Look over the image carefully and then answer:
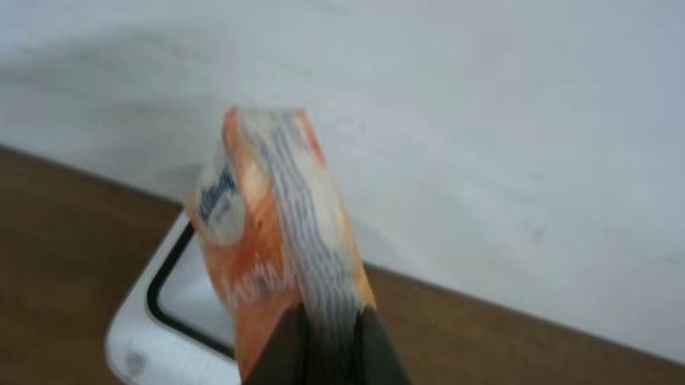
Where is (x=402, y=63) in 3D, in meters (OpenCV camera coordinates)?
(0.030, -0.066, 0.197)

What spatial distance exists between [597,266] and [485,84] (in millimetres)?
180

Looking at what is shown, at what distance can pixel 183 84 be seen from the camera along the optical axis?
0.751 feet

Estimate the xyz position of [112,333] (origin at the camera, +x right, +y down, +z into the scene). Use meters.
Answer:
(-0.125, 0.077, 0.203)

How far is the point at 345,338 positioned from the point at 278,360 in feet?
0.058

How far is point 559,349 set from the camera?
0.343m

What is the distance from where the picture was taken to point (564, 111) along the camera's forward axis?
0.202 metres

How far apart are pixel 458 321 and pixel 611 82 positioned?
8.60 inches

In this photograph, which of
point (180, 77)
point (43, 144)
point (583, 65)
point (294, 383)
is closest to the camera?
point (294, 383)

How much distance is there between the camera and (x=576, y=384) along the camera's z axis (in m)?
0.328

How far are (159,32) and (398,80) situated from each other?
0.438ft

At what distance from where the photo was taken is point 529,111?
20.5 centimetres

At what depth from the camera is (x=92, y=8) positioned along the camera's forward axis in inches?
7.93

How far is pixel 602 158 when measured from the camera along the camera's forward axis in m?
0.219

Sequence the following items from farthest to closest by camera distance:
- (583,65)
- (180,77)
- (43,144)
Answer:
(43,144), (180,77), (583,65)

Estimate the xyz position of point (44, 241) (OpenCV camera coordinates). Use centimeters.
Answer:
(-21.7, 3.6, 26.9)

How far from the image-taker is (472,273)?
0.321 metres

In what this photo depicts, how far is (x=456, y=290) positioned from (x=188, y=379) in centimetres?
23.4

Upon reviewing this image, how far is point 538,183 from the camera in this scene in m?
0.240

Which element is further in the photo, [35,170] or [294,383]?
[35,170]

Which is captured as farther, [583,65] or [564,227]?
[564,227]

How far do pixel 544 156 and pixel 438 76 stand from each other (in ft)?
0.264

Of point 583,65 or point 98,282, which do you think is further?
point 98,282
